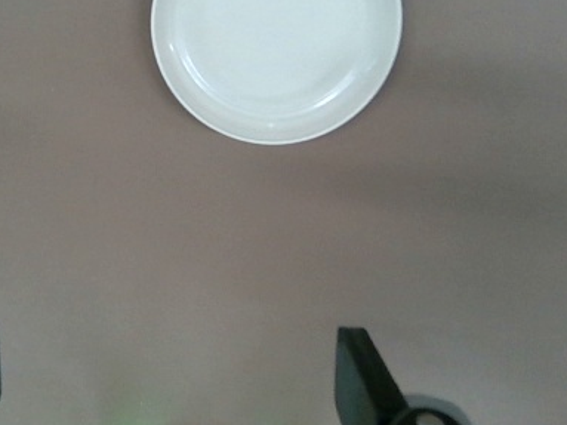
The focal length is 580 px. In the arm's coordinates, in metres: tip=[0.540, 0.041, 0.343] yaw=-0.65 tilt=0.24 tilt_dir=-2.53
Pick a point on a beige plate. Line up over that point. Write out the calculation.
Beige plate: at (276, 17)
Spot straight below the gripper: (223, 64)
Gap right in the image: about 0.043 m
Gap up in the image: about 0.040 m
Image right, in the arm's axes = (cos(yaw), sin(yaw)) = (cos(-0.65), sin(-0.65)) = (0.796, -0.605)
Image up, in the arm's axes = (-sin(yaw), cos(yaw)) = (0.605, 0.796)
Move = gap right * image right + gap up * image up = 0.043 * (0.796, -0.605) + 0.040 * (0.605, 0.796) = (0.058, 0.006) m
Goal = tip + move = (0.540, 0.041) + (0.058, 0.006) = (0.598, 0.047) m
Distance to move = sqrt(0.058^2 + 0.006^2) = 0.058 m
Lined up to begin with (within 0.02 m)? 0.058 >= 0.02, so no
